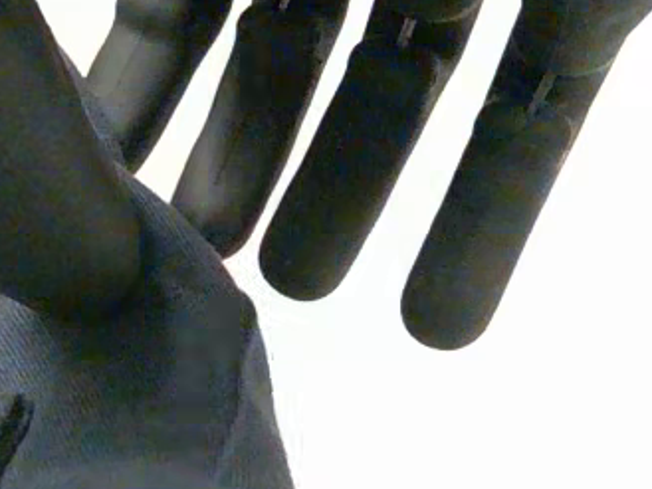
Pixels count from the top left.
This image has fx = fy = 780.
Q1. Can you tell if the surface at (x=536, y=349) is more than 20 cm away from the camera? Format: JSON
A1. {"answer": true}

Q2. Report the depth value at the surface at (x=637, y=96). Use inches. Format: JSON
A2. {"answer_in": 24.1}

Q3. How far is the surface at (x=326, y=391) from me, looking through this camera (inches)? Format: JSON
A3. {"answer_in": 16.4}

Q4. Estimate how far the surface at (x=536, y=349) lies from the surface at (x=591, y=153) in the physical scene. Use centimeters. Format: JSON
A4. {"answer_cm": 24.9}

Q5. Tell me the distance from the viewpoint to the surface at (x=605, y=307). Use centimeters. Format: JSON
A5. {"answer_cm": 46.2}

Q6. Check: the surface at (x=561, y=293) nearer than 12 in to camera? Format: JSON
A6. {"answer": false}

